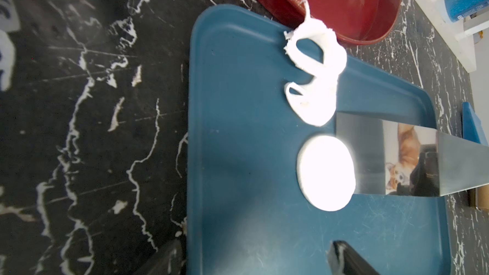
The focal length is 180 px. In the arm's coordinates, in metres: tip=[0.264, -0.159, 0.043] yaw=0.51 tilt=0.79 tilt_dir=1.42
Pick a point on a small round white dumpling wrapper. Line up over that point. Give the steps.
Small round white dumpling wrapper: pixel (324, 162)
Where the gripper would land: (232, 233)
Error right in the picture ≈ 0.084 m
Error up in the picture ≈ 0.046 m
Picture right, in the arm's axes = (cos(yaw), sin(yaw)) = (cos(0.51), sin(0.51)) = (0.873, 0.488)
Picture up, in the arm's axes = (-sin(yaw), cos(yaw)) = (-0.488, 0.873)
Move = error right × picture right + error up × picture up = 0.084 × (0.873, 0.488) + 0.046 × (-0.488, 0.873) = (0.051, 0.081) m
Target = tip + move = (0.264, -0.159) + (0.051, 0.081) = (0.315, -0.078) m
Length of the move = √(0.051² + 0.081²) = 0.096 m
Lined up already (within 0.02 m)? 0.096 ≥ 0.02, so no
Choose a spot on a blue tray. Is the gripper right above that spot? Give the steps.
Blue tray: pixel (260, 236)
Where the gripper would land: (232, 233)
Error right in the picture ≈ 0.021 m
Error up in the picture ≈ -0.005 m
Picture right, in the arm's axes = (cos(yaw), sin(yaw)) = (cos(0.51), sin(0.51)) = (0.873, 0.488)
Picture up, in the arm's axes = (-sin(yaw), cos(yaw)) = (-0.488, 0.873)
Move = error right × picture right + error up × picture up = 0.021 × (0.873, 0.488) + (-0.005) × (-0.488, 0.873) = (0.021, 0.006) m
Target = tip + move = (0.264, -0.159) + (0.021, 0.006) = (0.285, -0.153) m
Length of the move = √(0.021² + 0.006²) = 0.022 m
Lined up (within 0.02 m)? 0.022 ≥ 0.02, so no
